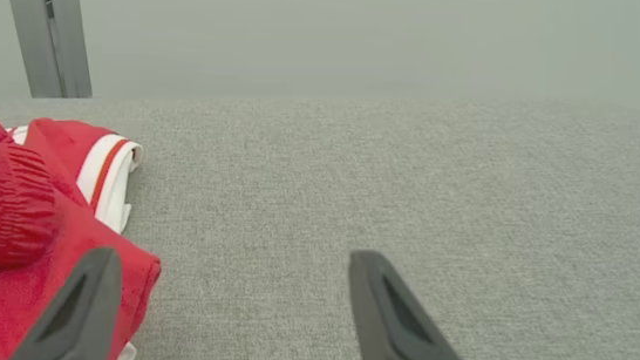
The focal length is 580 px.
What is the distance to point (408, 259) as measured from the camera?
0.266 metres

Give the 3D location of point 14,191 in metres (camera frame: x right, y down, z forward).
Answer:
(-0.086, 0.003, 0.153)

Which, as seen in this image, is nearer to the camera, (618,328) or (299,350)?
(299,350)

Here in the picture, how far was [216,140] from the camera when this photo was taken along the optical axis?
1.133 ft

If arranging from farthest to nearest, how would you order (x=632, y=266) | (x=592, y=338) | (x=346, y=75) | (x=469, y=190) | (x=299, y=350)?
(x=346, y=75), (x=469, y=190), (x=632, y=266), (x=592, y=338), (x=299, y=350)

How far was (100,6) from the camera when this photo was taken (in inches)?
25.17

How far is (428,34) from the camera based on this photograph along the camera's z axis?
2.394 ft

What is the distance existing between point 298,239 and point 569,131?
23.4 centimetres

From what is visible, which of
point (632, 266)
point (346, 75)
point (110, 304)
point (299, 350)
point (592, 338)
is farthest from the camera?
point (346, 75)

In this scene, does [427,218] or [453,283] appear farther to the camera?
[427,218]

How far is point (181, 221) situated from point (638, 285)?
20.3cm

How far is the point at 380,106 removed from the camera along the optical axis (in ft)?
1.419

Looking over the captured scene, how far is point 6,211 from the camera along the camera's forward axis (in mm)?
149

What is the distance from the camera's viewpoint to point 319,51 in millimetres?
715

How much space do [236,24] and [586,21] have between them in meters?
0.414

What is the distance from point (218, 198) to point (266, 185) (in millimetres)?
28

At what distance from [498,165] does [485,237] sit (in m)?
0.078

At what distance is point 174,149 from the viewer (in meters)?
0.328

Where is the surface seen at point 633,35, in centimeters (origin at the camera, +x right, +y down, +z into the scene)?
(37.0, -17.1, 77.8)

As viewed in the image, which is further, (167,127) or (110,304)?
(167,127)

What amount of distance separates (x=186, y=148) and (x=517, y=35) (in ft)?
1.773

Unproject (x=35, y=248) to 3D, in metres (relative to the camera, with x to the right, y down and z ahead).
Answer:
(-0.082, 0.020, 0.156)

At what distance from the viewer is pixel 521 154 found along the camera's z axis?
1.216ft
